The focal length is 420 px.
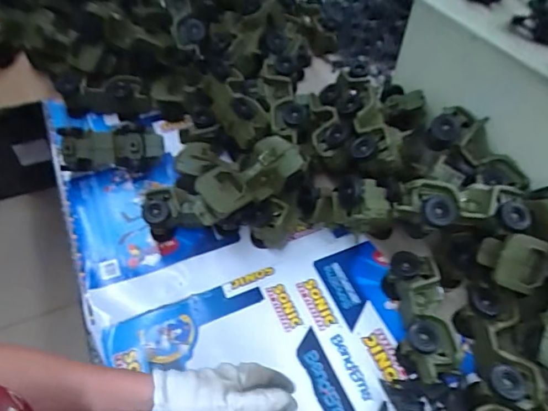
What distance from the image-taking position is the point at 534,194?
25.29 inches

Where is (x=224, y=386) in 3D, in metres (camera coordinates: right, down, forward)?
(-0.050, 0.183, 0.423)

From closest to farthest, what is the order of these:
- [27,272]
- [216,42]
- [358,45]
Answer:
[216,42], [358,45], [27,272]

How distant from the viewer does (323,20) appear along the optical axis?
1056 mm

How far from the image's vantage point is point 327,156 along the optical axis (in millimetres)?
713

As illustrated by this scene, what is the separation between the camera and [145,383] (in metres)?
0.412

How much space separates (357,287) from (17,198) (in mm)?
1358

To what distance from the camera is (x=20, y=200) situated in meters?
1.527

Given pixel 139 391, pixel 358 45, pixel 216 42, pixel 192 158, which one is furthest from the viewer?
pixel 358 45

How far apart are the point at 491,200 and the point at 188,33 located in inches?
25.56

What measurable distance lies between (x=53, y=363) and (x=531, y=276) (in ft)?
2.047

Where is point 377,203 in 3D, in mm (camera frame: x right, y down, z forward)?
(150, -4, 606)

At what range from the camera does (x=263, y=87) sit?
0.789 meters

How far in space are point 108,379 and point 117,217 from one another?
15.04 inches

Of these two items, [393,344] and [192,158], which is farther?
[192,158]

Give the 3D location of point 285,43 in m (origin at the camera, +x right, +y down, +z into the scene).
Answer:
(0.025, -0.336, 0.871)

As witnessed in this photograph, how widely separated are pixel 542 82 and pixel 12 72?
102.1 cm

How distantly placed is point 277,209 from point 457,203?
0.890ft

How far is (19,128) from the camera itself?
1407mm

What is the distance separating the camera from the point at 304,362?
2.011ft

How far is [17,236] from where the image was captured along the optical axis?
60.25 inches

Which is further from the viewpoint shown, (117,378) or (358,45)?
(358,45)
